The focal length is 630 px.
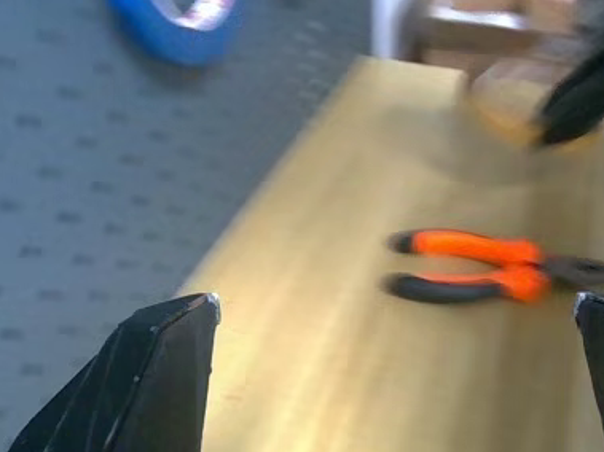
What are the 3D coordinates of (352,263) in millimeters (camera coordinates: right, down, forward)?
(34, 25, 413)

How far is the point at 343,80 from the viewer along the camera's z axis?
601mm

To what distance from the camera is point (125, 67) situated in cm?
30.4

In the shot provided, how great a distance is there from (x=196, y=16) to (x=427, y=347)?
22.1cm

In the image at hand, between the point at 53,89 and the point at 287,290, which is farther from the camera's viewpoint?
the point at 287,290

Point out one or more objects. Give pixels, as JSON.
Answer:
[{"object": "cardboard box", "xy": [475, 10]}]

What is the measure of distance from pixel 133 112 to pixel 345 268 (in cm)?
16.8

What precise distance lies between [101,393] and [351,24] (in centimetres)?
56.9

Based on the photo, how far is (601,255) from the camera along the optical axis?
0.406 metres

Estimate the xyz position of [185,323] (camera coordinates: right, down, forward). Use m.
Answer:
(-0.017, 0.014, 0.091)

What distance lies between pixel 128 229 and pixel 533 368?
0.231m

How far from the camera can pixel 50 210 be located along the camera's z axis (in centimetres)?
27.7

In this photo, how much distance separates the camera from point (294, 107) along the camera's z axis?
50.9 centimetres

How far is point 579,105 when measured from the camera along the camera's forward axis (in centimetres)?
37.8

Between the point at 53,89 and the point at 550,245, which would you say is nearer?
the point at 53,89

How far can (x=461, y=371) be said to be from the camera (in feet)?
1.122

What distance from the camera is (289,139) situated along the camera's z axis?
1.675ft

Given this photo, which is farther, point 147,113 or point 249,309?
point 249,309
